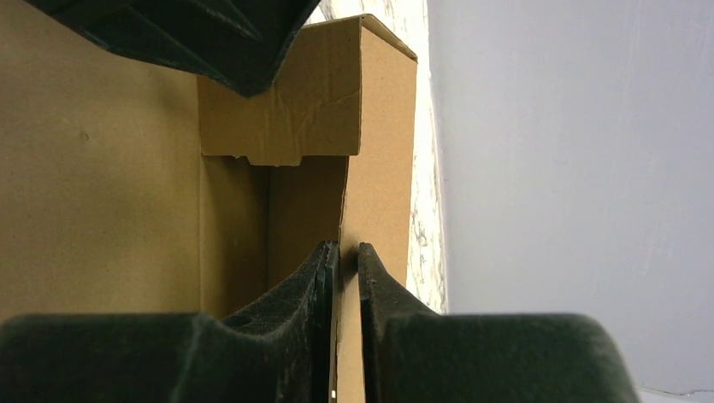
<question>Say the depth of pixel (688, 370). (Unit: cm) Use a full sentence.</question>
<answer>Along the camera's viewing axis, pixel (688, 370) is 57.8 centimetres out.</answer>
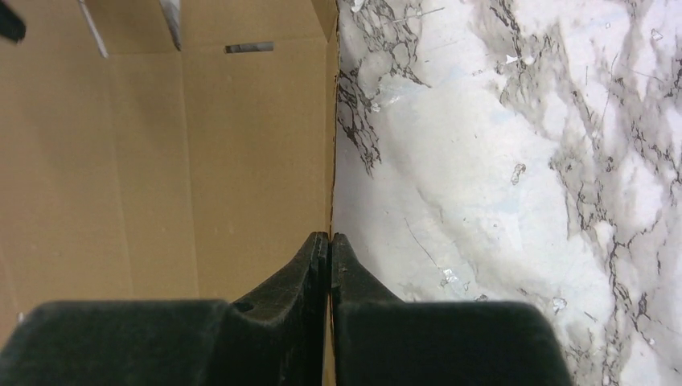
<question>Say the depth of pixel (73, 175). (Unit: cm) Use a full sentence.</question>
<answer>Along the camera's viewing axis, pixel (73, 175) is 22.5 centimetres out.</answer>
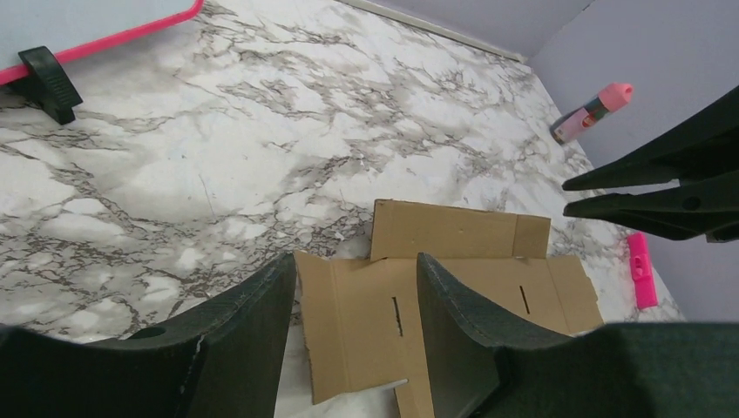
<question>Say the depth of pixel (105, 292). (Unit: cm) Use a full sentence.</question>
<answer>Along the camera's viewing axis, pixel (105, 292) is 19.5 centimetres out.</answer>
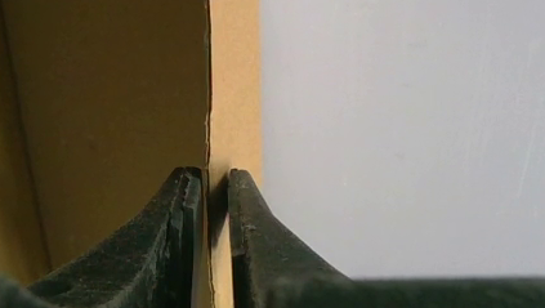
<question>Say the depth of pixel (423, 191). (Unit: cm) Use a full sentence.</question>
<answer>Along the camera's viewing axis, pixel (423, 191) is 66.8 centimetres out.</answer>
